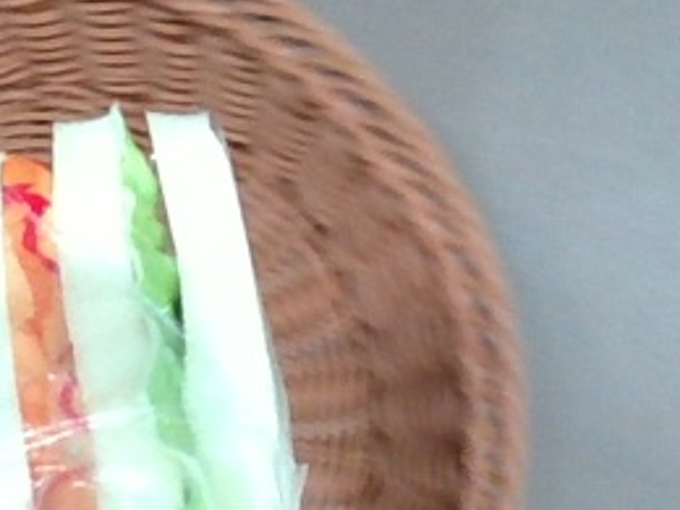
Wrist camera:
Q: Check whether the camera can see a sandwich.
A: yes
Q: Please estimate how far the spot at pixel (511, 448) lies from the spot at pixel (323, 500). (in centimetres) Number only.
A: 7.3
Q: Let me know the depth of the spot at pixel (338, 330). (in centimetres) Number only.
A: 32.8
